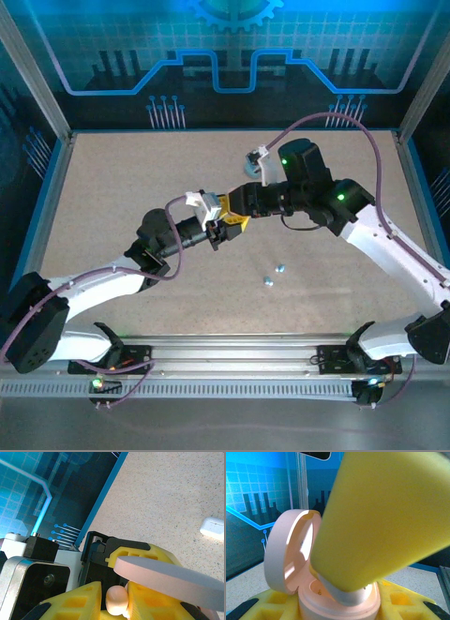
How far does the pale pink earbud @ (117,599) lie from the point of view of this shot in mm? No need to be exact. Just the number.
82
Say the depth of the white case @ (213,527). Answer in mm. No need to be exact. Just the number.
307
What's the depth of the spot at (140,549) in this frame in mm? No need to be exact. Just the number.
107
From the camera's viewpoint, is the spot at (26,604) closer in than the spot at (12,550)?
Yes.
